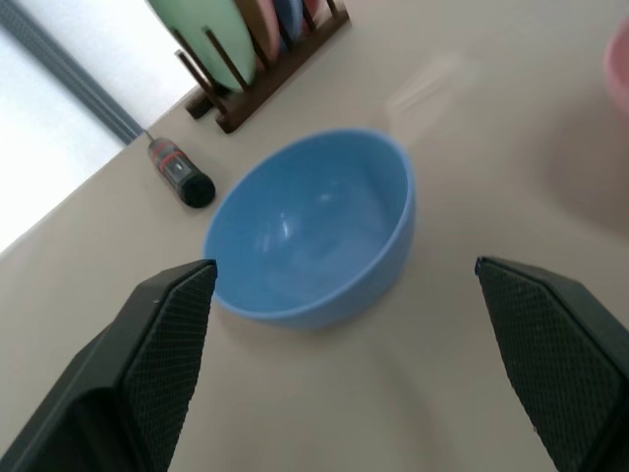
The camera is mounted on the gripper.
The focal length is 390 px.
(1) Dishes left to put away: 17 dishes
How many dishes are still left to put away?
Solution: There are 17 dishes left to put away.
(2) Give the depth of pixel (53,128) relative to the camera. In centimeters, please.
Solution: 69.1 cm.
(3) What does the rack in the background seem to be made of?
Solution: It seems to be made of dark brown wood.
(4) For my depth test, please say which of the blue bowl at (314,231) and pixel (284,320) is the farther object.
Solution: The blue bowl at (314,231).
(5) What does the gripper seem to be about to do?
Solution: Pick up the blue bowl.
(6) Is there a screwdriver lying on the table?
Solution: Yes, there is.
(7) Say whether pixel (260,196) sits closer to the lens than pixel (540,168) does.
Solution: No.
